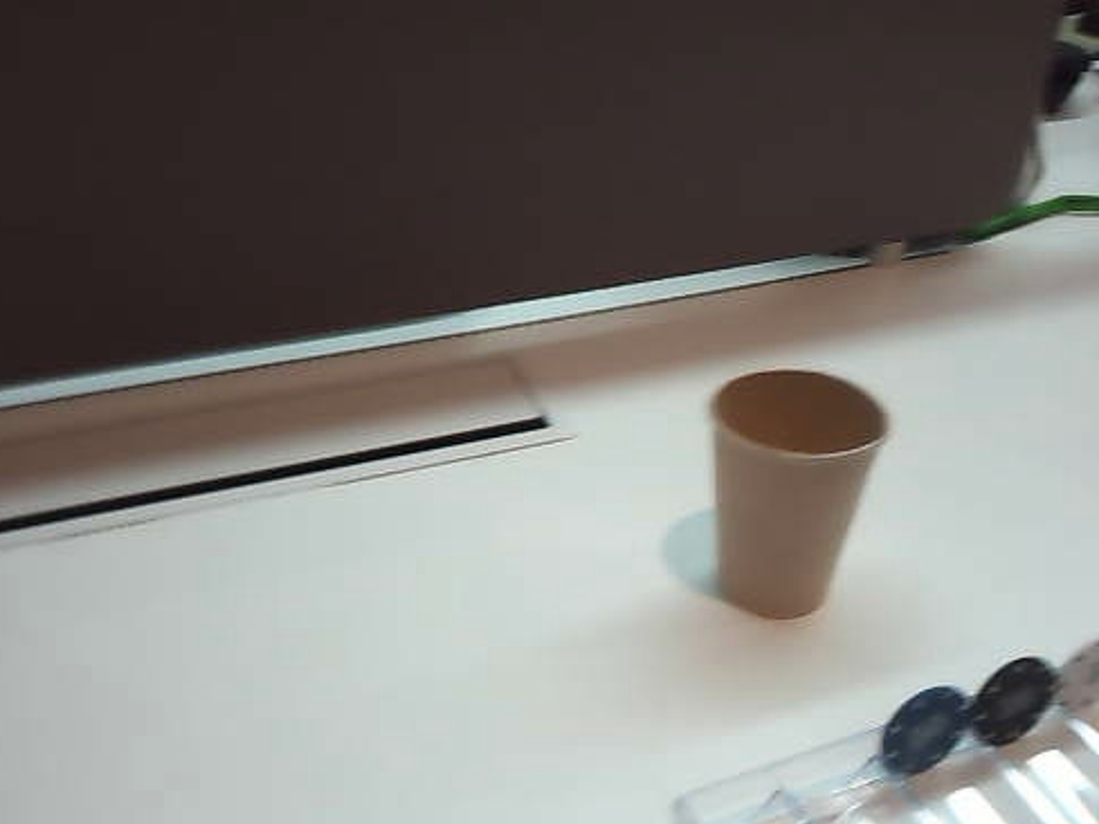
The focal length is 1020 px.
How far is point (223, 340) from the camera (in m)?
0.629
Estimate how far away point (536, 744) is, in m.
0.400
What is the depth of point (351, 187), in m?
0.601
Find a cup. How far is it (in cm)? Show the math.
Position in the image: (796, 432)
Opposite edges: (796, 372), (808, 612)
Size in the image = sqrt((808 - 796)^2 + (612 - 372)^2) = 240 px
Actual size ≈ 10.7 cm
Depth = focal length * actual size / size in the image = 1020 * 10.7 / 240 = 45.5 cm
